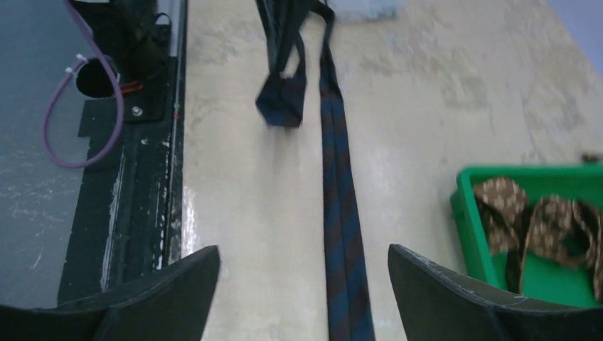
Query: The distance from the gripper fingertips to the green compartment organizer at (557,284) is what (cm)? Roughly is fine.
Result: 39
